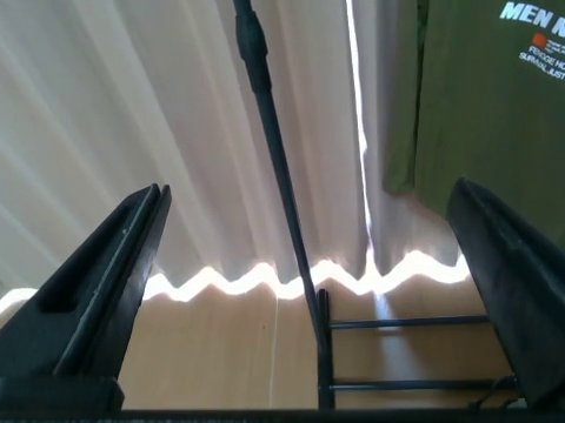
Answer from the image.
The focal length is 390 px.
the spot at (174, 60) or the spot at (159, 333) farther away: the spot at (159, 333)
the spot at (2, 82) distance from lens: 70.8 centimeters
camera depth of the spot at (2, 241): 109.4 centimeters
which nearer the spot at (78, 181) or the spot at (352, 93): the spot at (352, 93)
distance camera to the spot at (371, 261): 102.8 centimeters
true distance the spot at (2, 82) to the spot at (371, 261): 91.5 centimeters
